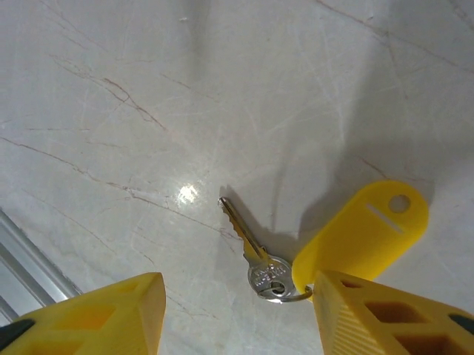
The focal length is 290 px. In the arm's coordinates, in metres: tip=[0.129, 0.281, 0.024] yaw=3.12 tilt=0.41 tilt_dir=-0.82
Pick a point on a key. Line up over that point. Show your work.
Key: pixel (250, 250)
Going straight down, the gripper lands at: (249, 268)
Offset right in the image ≈ 0.001 m
Offset up in the image ≈ 0.007 m
Image right, in the arm's axes = (cos(yaw), sin(yaw)) = (cos(3.12), sin(3.12)) = (-1.000, 0.022)
Image up, in the arm's axes = (-sin(yaw), cos(yaw)) = (-0.022, -1.000)
Move = offset right × image right + offset up × image up = 0.001 × (-1.000, 0.022) + 0.007 × (-0.022, -1.000) = (-0.001, -0.007) m
Goal = tip + move = (0.129, 0.281) + (-0.001, -0.007) = (0.128, 0.274) m
Distance to move = √((-0.001)² + (-0.007)²) = 0.007 m
Lined up already (within 0.02 m)? 0.007 < 0.02, so yes
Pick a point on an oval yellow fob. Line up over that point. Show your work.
Oval yellow fob: pixel (366, 225)
Going straight down, the gripper lands at: (249, 268)
Offset right in the image ≈ 0.038 m
Offset up in the image ≈ 0.022 m
Image right, in the arm's axes = (cos(yaw), sin(yaw)) = (cos(3.12), sin(3.12)) = (-1.000, 0.022)
Image up, in the arm's axes = (-sin(yaw), cos(yaw)) = (-0.022, -1.000)
Move = offset right × image right + offset up × image up = 0.038 × (-1.000, 0.022) + 0.022 × (-0.022, -1.000) = (-0.038, -0.021) m
Goal = tip + move = (0.129, 0.281) + (-0.038, -0.021) = (0.091, 0.260) m
Distance to move = √((-0.038)² + (-0.021)²) = 0.043 m
Lined up already (within 0.02 m)? 0.043 ≥ 0.02, so no
